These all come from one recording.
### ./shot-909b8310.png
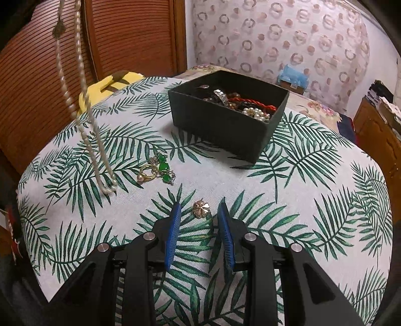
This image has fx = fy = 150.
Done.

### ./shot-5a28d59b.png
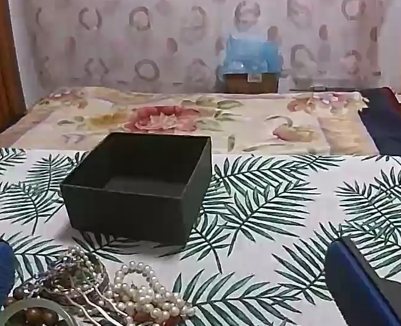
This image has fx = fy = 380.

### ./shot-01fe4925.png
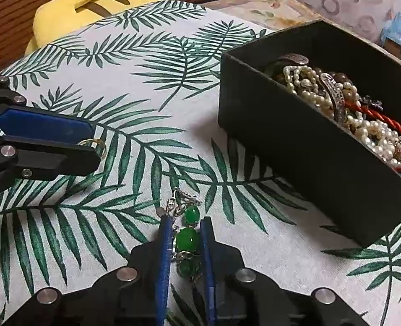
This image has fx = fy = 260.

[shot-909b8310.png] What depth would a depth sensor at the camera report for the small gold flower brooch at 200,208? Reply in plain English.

It's roughly 13.4 centimeters from the lens.

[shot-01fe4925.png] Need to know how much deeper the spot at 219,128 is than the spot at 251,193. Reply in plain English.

3.1 centimeters more distance.

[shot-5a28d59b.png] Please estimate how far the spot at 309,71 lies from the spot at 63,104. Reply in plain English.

Estimated: 143.8 centimeters.

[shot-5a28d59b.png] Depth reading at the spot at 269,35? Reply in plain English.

Roughly 211.6 centimeters.

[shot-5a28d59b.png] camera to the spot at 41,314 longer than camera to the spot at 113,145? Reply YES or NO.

NO.

